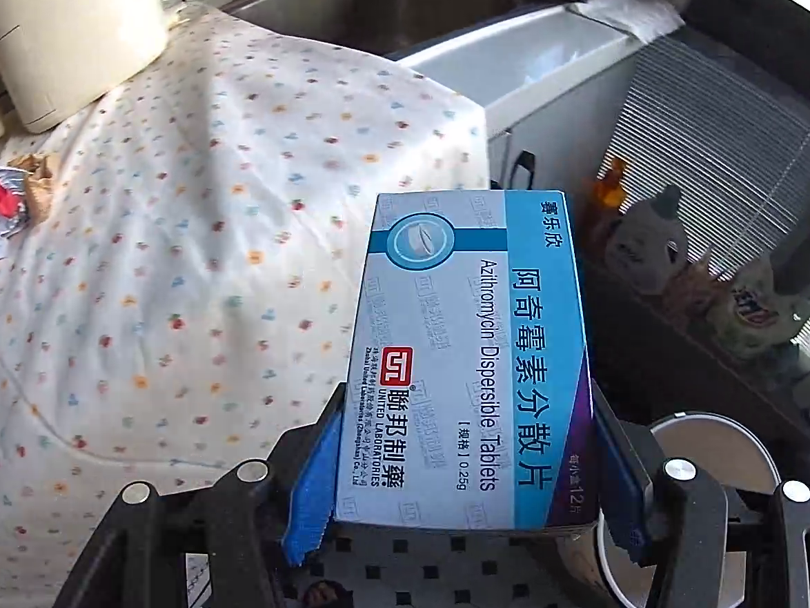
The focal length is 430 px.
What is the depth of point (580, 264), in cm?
91.9
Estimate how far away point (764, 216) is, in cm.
66.8
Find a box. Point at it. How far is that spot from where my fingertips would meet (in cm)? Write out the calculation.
Where the fingertips would meet: at (462, 392), depth ≈ 13.1 cm
Box: at (466, 419), depth ≈ 9.7 cm
Forward = object depth - fingertip depth = 9.7 - 13.1 = -3.4 cm
Right of the fingertips ≈ 0.1 cm
Down from the fingertips ≈ -0.2 cm
Straight-line distance = sqrt(forward^2 + right^2 + down^2) = sqrt((-3.4)^2 + 0.1^2 + (-0.2)^2) = 3.4 cm
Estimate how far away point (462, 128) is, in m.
0.27
